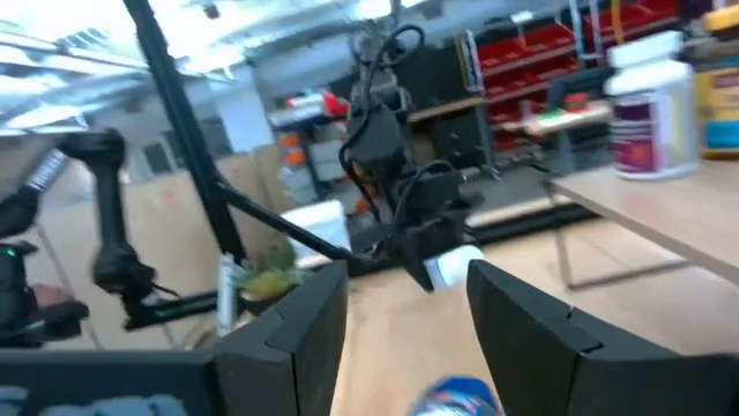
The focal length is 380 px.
In this gripper-camera shot, is the small white bottle positioned within 15 cm of the fingertips, measured point to point?
Answer:
no
Would moving the cap at pixel 661,45 left or right bring it to the horizontal centre of the image?
Answer:
left
Suppose the gripper extends 14 cm forward. Do the fingertips end up beyond the point level with the cap at pixel 661,45?
Answer:
no
